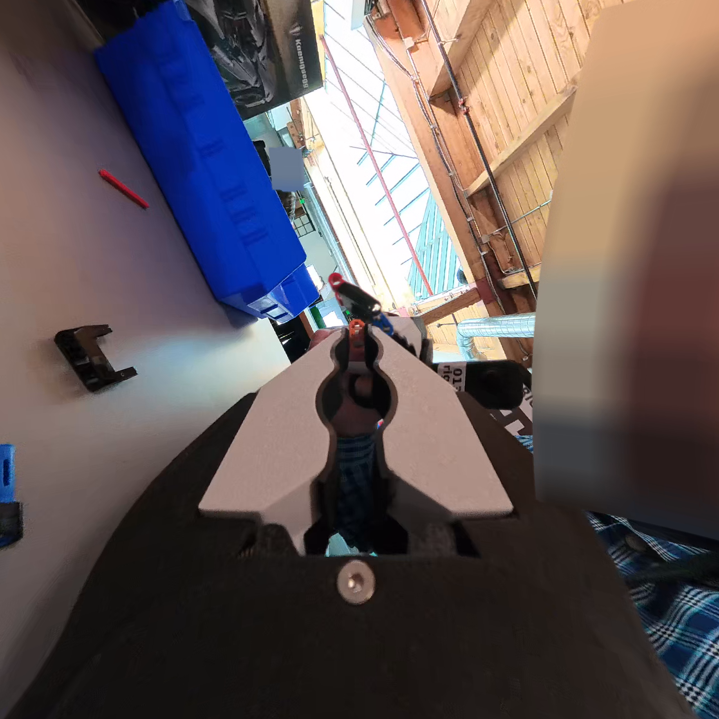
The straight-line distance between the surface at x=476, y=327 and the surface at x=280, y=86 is 3964 mm.
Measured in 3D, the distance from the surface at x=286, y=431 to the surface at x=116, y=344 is 115 mm.
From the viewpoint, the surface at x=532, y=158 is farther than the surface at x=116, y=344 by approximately 3120 mm.
